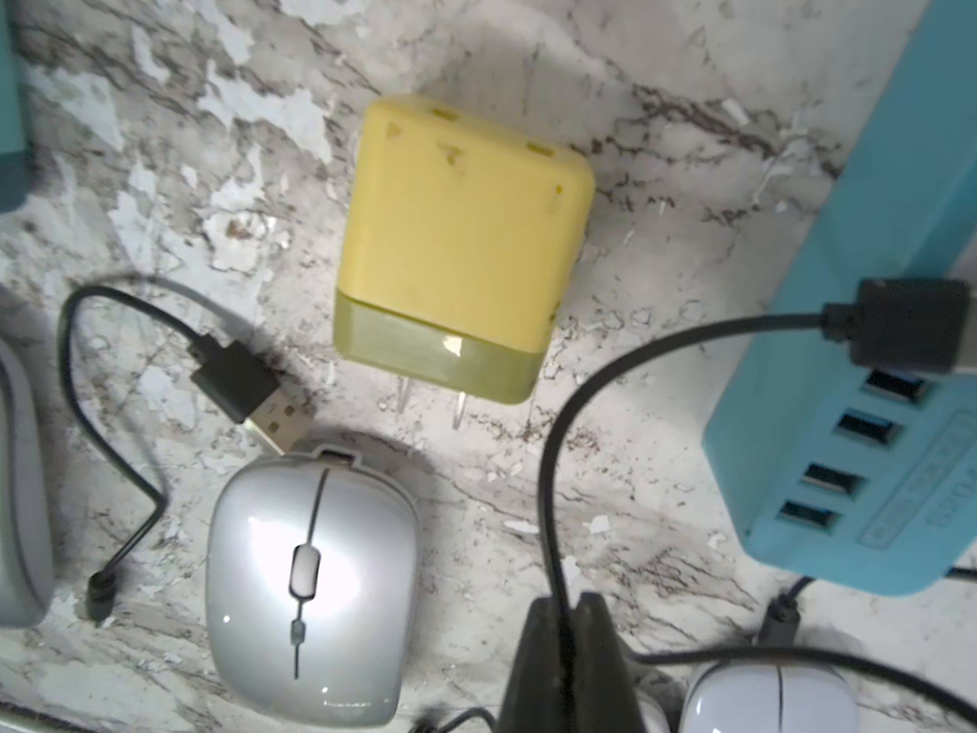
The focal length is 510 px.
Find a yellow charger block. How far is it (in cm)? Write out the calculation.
Pixel: (471, 198)
Edges: (349, 217), (568, 281)
Size in pixels = √((568 − 349)² + (281 − 217)²) = 228 px
Actual size ≈ 3.9 cm
Depth = focal length × actual size ÷ size in pixels = 510 × 3.9 ÷ 228 = 8.7 cm
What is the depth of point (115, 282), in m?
0.122
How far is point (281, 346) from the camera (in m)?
0.129
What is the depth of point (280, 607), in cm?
13.6
